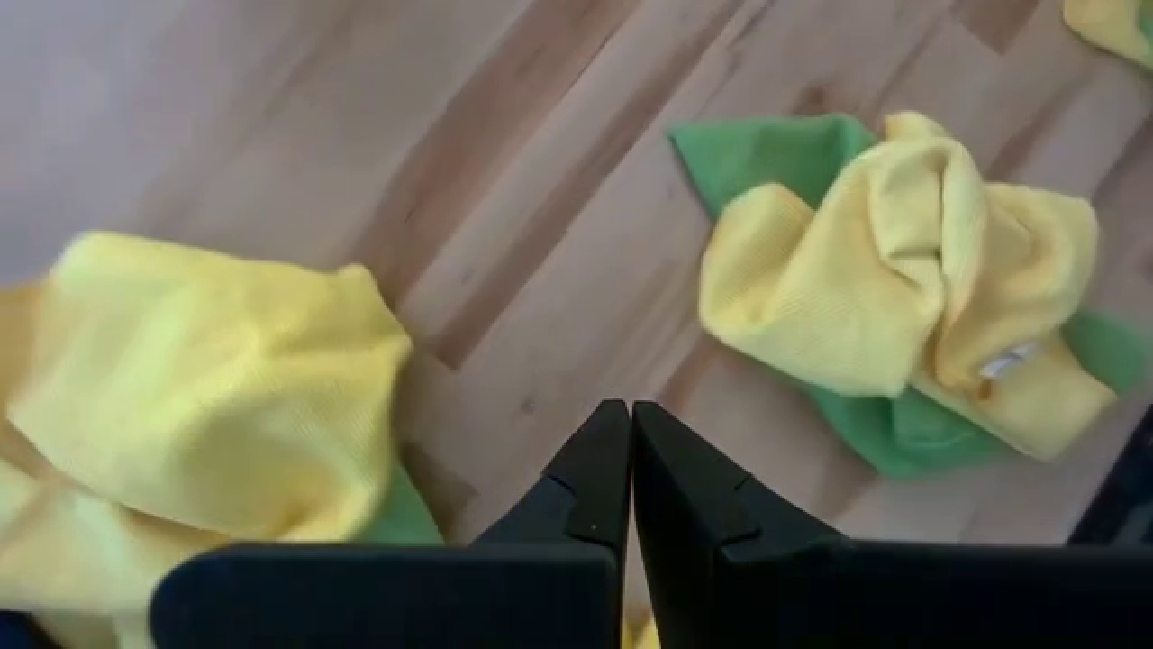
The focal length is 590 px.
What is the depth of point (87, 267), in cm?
24.1
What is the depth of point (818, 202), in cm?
29.8
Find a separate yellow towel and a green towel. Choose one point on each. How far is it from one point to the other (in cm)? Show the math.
Separate yellow towel: pixel (894, 291), depth ≈ 25.1 cm
Green towel: pixel (903, 431), depth ≈ 27.5 cm
Difference in the image plane ≈ 6.7 cm
Depth difference = 27.5 - 25.1 = 2.4 cm
Straight-line distance = √(difference in the image plane² + depth difference²) = √(6.7² + 2.4²) = 7.1 cm
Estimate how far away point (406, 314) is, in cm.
29.5
